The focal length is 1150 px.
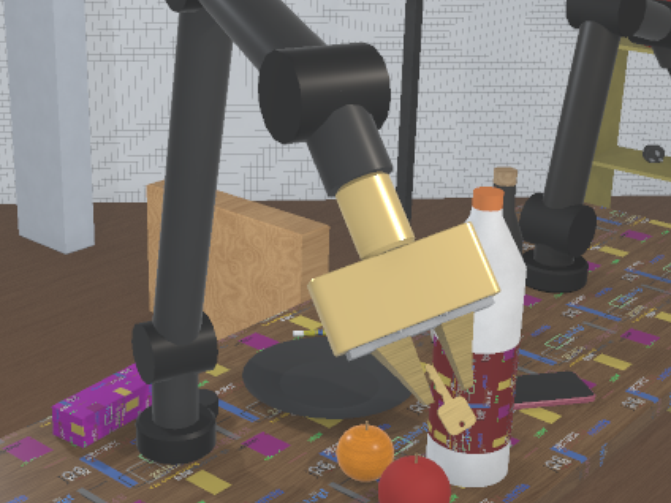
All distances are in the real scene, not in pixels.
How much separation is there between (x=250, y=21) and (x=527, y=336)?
2.661 ft

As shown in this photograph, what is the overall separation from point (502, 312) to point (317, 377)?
348 mm

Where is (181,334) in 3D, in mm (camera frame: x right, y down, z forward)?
(-158, 85, 1186)

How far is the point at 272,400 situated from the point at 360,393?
11.1 centimetres

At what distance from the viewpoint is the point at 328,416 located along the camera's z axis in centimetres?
130.7

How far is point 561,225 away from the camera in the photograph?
5.443ft

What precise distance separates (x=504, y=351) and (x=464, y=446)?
11.2cm

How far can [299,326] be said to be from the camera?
5.123ft

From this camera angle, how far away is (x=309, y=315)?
159.6cm

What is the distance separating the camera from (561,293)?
169.6 cm

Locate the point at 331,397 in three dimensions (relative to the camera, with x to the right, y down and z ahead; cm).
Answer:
(-0.5, 17.3, 137.2)

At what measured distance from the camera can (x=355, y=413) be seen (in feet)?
4.327

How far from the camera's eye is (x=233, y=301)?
2969 mm

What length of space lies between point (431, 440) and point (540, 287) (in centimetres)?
53.2

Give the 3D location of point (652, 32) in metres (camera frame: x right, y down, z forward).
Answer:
(0.498, -0.344, 1.805)

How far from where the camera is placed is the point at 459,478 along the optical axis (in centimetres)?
120.9

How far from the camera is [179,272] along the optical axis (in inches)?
44.98
